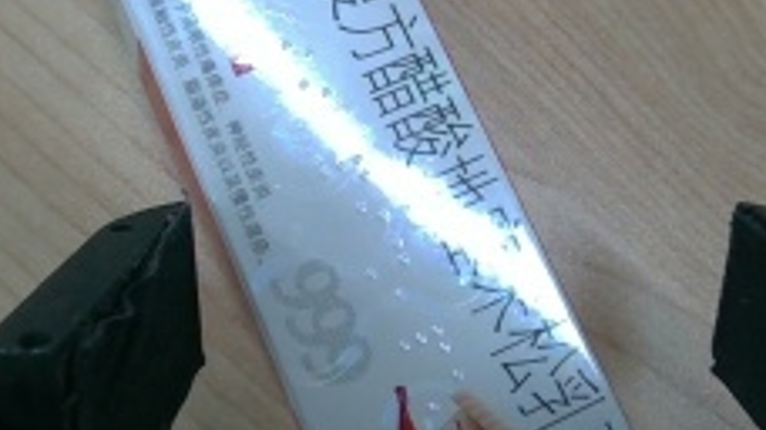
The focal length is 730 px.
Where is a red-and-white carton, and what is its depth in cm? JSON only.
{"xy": [391, 233], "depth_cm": 10.0}
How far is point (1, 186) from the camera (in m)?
0.122
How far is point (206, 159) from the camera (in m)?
0.101
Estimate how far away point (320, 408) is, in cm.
9.5
